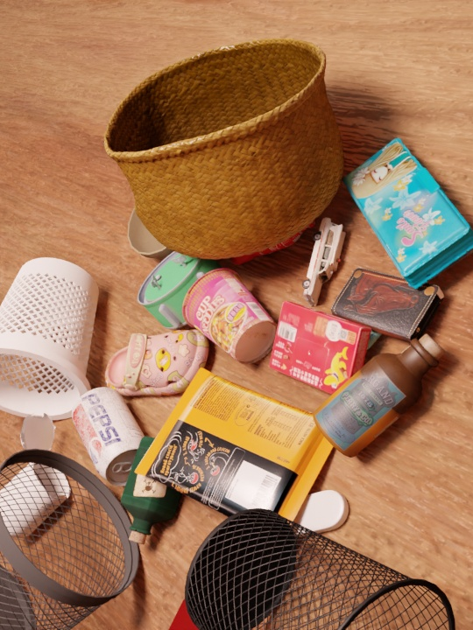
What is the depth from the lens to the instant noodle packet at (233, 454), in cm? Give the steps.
Edges: (166, 420), (312, 487)
Actual size parallel to the image plane ≈ 19.4 cm
Size in the image = sqrt((312 - 166)^2 + (487 - 420)^2) = 161 px
Focal length ≈ 800 px
Depth = focal length * actual size / size in the image = 800 * 19.4 / 161 = 96.4 cm
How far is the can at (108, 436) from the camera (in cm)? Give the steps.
Edges: (82, 395), (126, 482)
Actual size parallel to the image plane ≈ 13.6 cm
Size in the image = sqrt((126 - 82)^2 + (482 - 395)^2) = 97 px
Depth = focal length * actual size / size in the image = 800 * 13.6 / 97 = 112.2 cm
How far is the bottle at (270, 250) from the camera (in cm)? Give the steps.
Edges: (228, 261), (303, 232)
Actual size parallel to the image plane ≈ 11.2 cm
Size in the image = sqrt((303 - 228)^2 + (261 - 232)^2) = 80 px
Depth = focal length * actual size / size in the image = 800 * 11.2 / 80 = 112.0 cm
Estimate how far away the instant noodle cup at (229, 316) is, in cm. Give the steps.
Edges: (196, 280), (262, 359)
Actual size parallel to the image plane ≈ 13.6 cm
Size in the image = sqrt((262 - 196)^2 + (359 - 280)^2) = 103 px
Depth = focal length * actual size / size in the image = 800 * 13.6 / 103 = 105.6 cm
